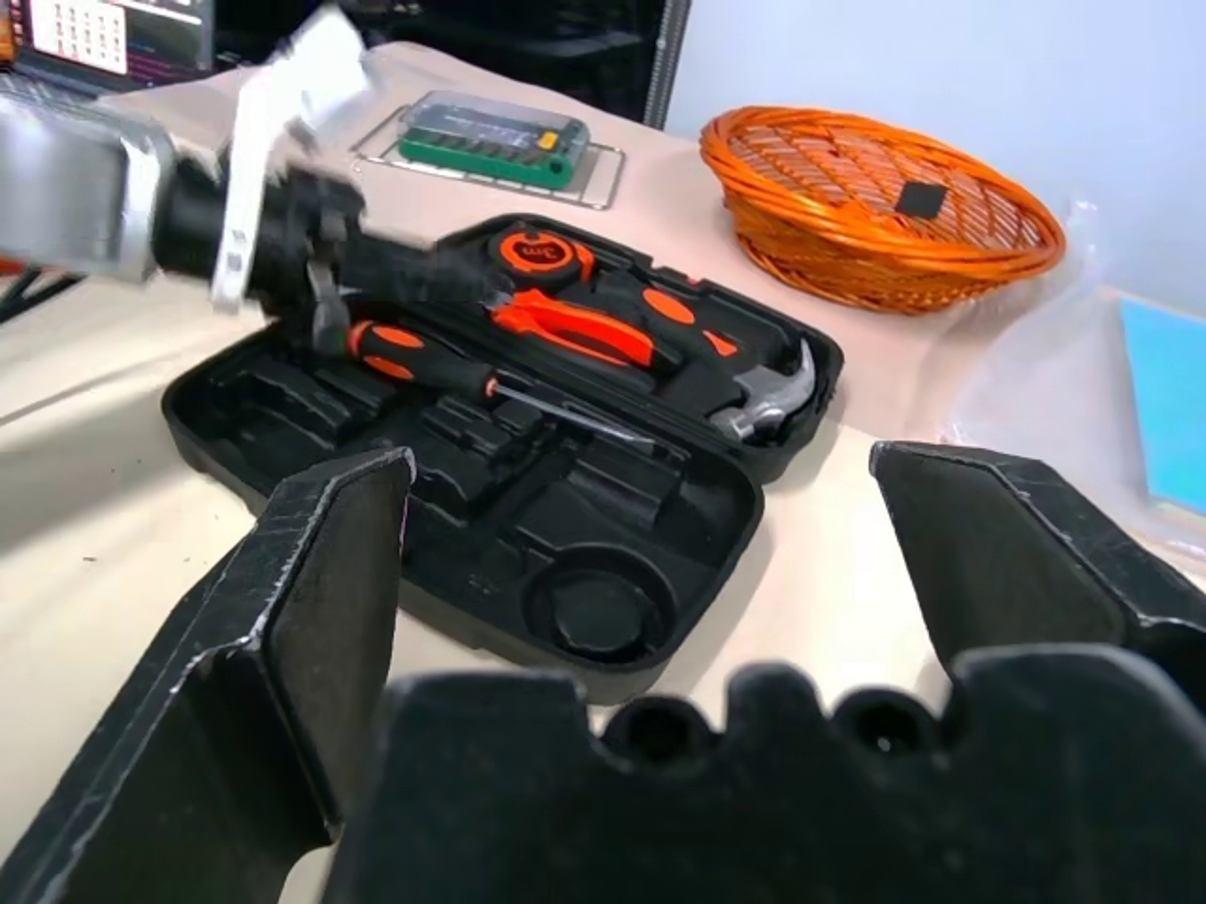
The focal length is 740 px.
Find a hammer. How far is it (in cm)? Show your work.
Position in the image: (771, 400)
Endpoints: (746, 372), (794, 414)
Size in the image = √((794 − 746)² + (414 − 372)²) = 64 px
Physical size ≈ 3.4 cm
Distance from the camera = focal length × physical size / size in the image = 740 × 3.4 / 64 = 39.3 cm
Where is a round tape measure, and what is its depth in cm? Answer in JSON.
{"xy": [534, 247], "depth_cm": 45.7}
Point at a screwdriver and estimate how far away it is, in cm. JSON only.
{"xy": [479, 385], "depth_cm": 35.1}
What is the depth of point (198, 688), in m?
0.06
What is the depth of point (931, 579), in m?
0.09
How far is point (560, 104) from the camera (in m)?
0.70
